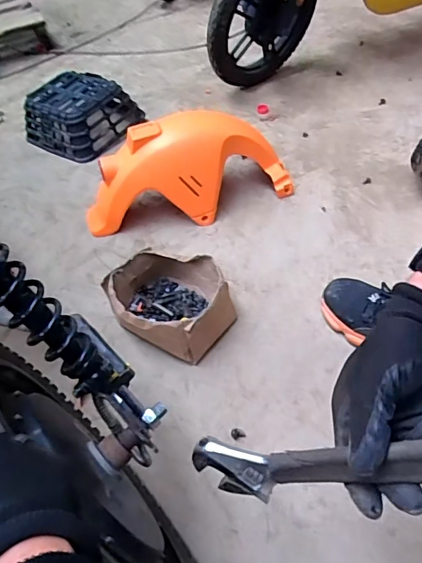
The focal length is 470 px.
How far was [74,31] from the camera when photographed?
204.2 cm

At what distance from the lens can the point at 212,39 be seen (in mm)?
1240

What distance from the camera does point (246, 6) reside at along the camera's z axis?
4.095 ft

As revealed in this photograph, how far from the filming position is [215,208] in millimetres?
1016

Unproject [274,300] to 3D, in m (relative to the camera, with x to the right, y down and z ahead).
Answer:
(0.115, 0.036, 0.852)

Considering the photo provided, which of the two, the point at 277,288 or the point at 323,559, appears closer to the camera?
the point at 323,559

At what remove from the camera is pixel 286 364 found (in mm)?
752

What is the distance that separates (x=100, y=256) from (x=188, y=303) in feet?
0.860

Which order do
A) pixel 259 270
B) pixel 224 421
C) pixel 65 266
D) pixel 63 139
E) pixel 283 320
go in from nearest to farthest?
pixel 224 421 < pixel 283 320 < pixel 259 270 < pixel 65 266 < pixel 63 139

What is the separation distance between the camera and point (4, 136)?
146.2 cm

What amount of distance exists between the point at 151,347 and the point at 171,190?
0.344 metres

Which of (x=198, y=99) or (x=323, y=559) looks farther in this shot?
(x=198, y=99)

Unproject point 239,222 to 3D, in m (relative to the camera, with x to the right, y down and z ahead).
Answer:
(0.062, -0.129, 1.020)

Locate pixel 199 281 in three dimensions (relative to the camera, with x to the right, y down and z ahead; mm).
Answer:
(-22, -1, 871)

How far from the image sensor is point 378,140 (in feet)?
3.811

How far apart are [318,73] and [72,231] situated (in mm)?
905

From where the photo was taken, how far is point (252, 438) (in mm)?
679

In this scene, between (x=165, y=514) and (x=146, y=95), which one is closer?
(x=165, y=514)

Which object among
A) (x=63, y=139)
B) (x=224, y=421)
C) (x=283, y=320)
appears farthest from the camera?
(x=63, y=139)

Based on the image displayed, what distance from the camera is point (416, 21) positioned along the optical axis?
161.6 centimetres

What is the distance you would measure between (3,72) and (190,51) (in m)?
0.737

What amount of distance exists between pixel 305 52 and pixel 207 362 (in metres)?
1.226

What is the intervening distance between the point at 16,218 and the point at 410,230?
0.896 metres
